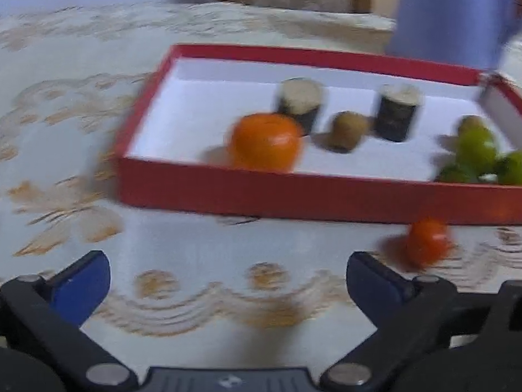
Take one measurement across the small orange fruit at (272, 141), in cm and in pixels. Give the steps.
Actual size ≈ 4.3 cm
Opposite edges: (229, 139), (302, 143)
Size in pixels = √((302 - 229)² + (143 - 139)²) = 73 px
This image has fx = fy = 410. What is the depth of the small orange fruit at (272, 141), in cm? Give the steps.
Depth = focal length · actual size / size in pixels = 410 · 4.3 / 73 = 24.2 cm
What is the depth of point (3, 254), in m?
0.19
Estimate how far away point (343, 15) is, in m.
0.64
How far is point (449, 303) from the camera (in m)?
0.09
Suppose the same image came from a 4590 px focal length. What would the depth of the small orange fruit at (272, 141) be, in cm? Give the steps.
Depth = focal length · actual size / size in pixels = 4590 · 4.3 / 73 = 270.4 cm
